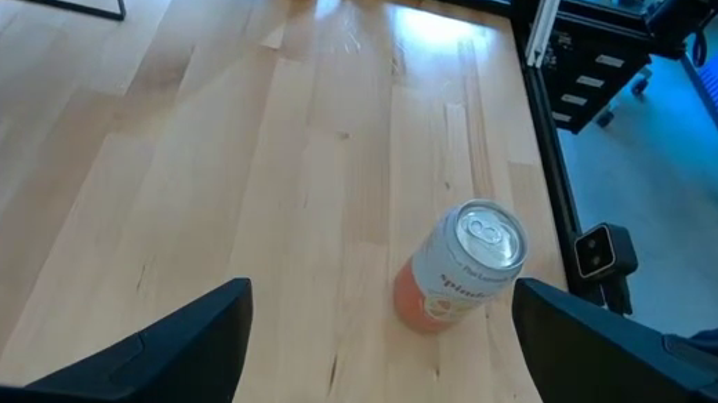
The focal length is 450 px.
In the real world, how wide is the canned beverage? Give it in cm. Number only.
=> 6.0
i need the depth for the canned beverage
Give it in cm. Number only.
=> 29.4
